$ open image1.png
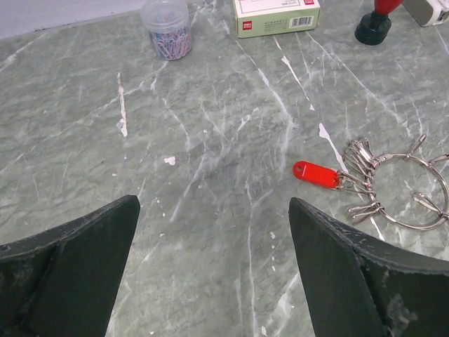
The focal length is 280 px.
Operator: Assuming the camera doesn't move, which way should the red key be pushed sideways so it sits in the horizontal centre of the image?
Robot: left
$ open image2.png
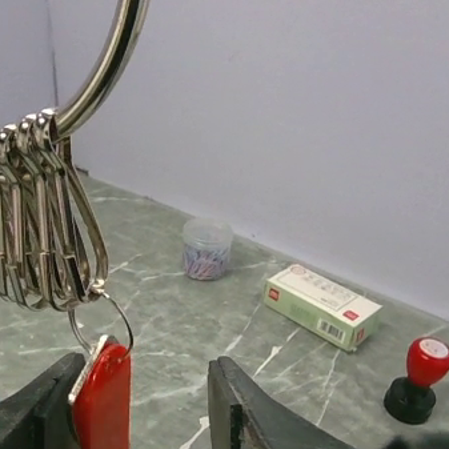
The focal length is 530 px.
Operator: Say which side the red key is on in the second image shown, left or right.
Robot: left
